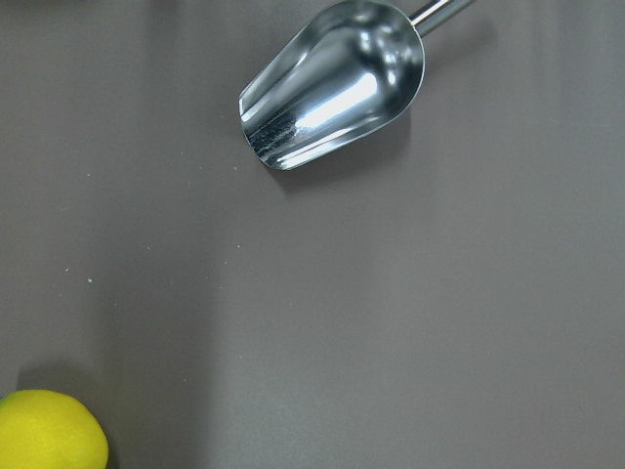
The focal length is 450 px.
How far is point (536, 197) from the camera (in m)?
0.37
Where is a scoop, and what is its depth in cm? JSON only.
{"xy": [337, 88], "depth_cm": 34.6}
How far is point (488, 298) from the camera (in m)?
0.37
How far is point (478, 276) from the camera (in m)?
0.37
